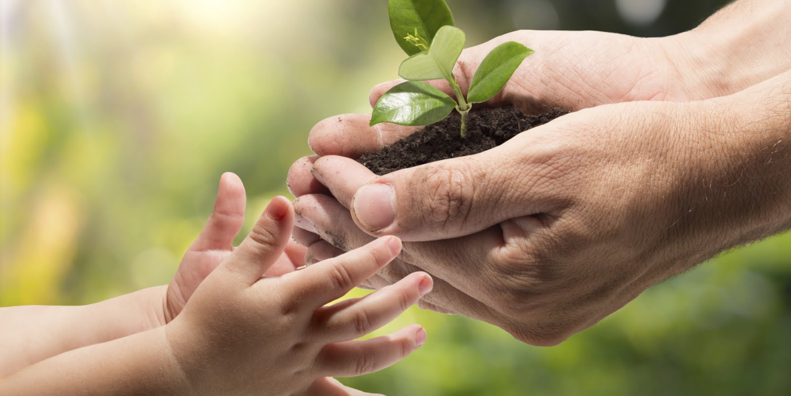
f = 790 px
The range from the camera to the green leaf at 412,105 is 296 mm.
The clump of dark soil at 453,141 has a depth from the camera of 311 mm.
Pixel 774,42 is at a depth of 361 mm.
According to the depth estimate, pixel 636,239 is 282 mm from the camera.
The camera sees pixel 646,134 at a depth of 277 mm.
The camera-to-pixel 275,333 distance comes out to 300 mm.
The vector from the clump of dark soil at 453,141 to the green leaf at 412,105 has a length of 25 mm.
